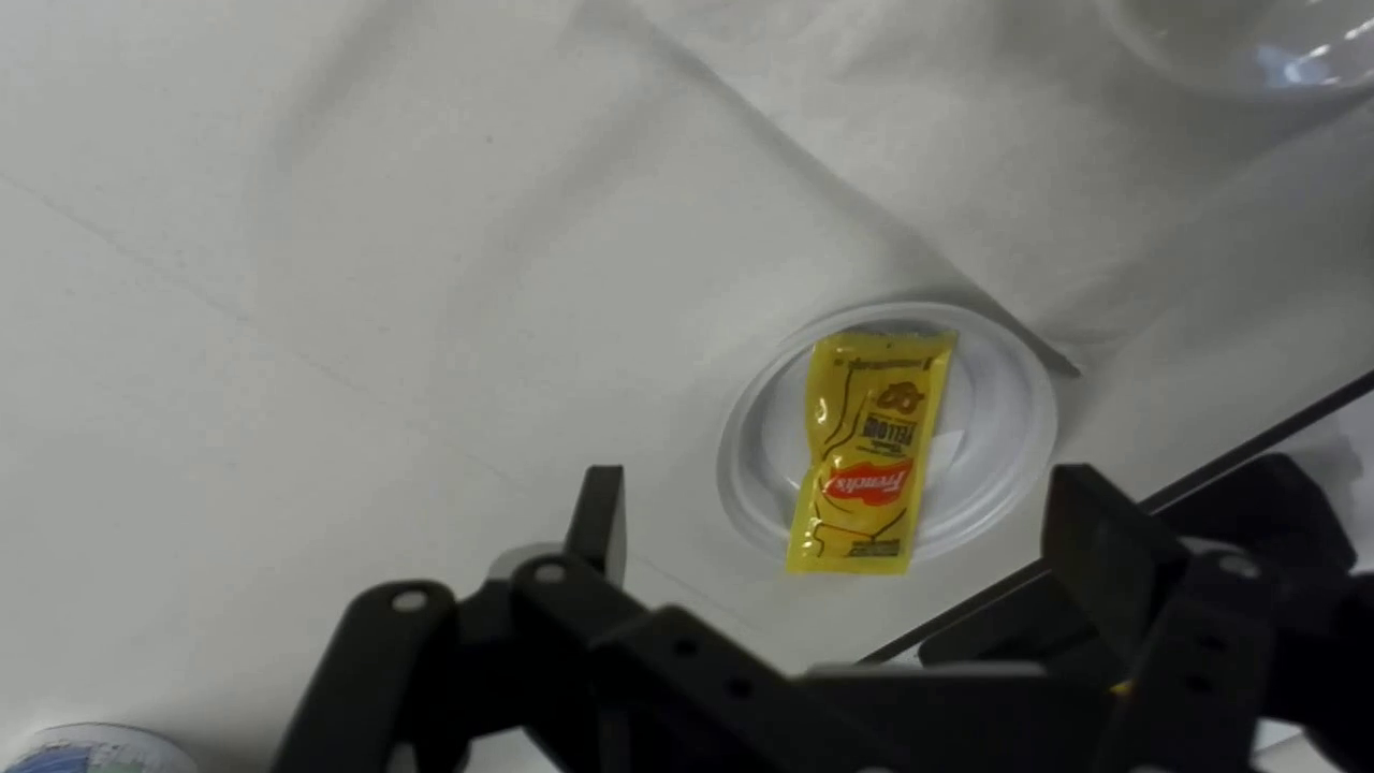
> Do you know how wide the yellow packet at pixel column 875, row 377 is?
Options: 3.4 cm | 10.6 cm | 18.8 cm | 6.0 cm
3.4 cm
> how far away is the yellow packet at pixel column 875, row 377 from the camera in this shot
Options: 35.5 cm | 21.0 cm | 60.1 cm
21.0 cm
